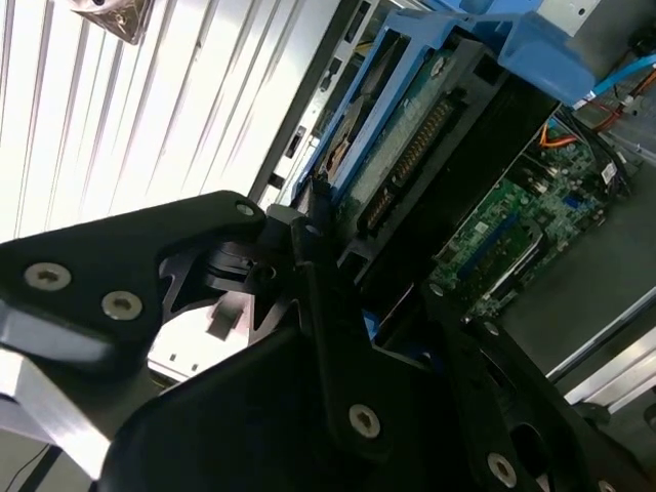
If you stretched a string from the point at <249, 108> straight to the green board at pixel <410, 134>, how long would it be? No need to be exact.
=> 39cm.
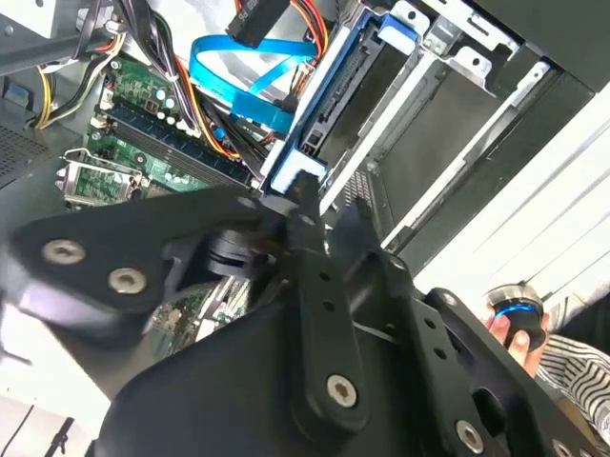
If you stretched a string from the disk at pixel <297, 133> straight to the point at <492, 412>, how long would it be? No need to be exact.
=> 15cm.
